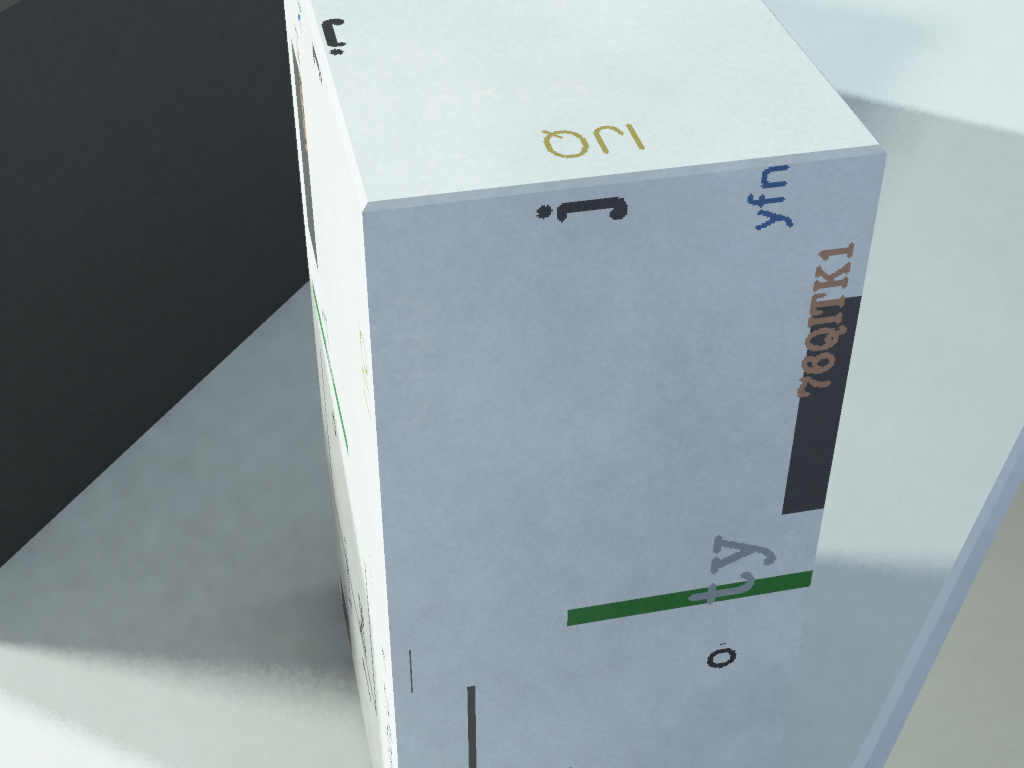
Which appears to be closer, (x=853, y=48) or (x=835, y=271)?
(x=835, y=271)

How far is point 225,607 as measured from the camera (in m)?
0.34

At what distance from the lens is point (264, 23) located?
38.1 cm

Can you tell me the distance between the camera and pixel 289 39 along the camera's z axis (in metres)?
0.26

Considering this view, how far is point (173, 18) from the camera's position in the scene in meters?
0.35

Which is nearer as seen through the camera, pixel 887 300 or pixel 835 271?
pixel 835 271

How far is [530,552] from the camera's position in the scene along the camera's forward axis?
213 mm

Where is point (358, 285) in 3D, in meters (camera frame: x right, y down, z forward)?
(-0.019, -0.012, 0.191)

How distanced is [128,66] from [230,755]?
150 mm

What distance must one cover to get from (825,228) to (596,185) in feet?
0.10

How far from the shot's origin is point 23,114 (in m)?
0.31

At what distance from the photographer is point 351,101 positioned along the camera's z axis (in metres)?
0.19

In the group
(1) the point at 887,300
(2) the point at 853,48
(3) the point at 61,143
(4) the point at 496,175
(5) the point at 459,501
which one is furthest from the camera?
(2) the point at 853,48

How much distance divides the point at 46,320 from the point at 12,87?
5.5 cm

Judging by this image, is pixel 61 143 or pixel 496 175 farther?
pixel 61 143

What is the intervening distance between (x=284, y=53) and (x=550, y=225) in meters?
0.23

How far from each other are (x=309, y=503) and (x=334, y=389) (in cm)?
10.6

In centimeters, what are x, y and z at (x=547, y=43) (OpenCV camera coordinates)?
(0.5, -4.5, 20.6)

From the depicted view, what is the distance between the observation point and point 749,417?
20.7 centimetres

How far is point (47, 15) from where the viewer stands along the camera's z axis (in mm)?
311

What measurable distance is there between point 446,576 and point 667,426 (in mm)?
37

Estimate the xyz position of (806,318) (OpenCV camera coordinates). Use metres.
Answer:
(0.038, -0.008, 0.198)

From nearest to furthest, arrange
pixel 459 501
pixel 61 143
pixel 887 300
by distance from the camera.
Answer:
pixel 459 501
pixel 61 143
pixel 887 300
